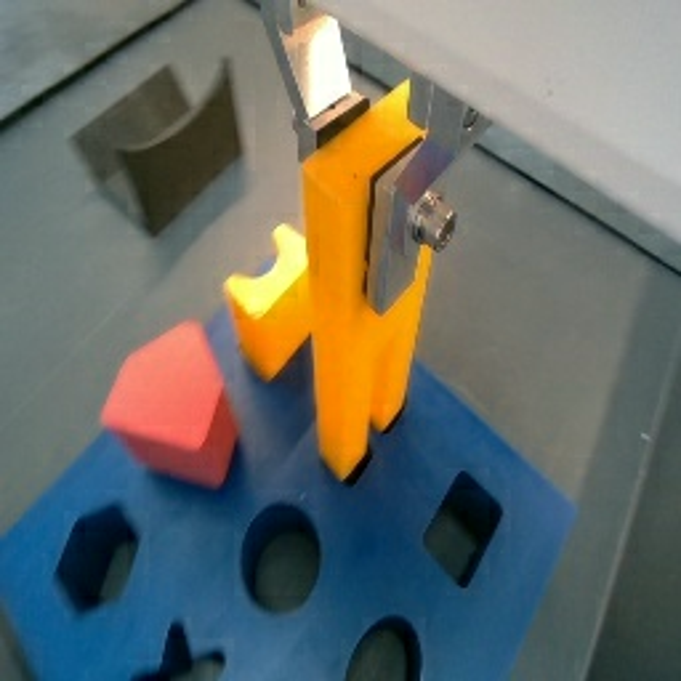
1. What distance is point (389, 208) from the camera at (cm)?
roughly 11.2 cm
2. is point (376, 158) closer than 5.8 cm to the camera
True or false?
false
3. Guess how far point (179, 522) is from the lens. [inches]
roughly 8.8 in
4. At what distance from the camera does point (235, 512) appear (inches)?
roughly 8.9 in
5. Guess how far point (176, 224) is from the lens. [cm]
roughly 38.9 cm
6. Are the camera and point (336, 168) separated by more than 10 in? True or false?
false
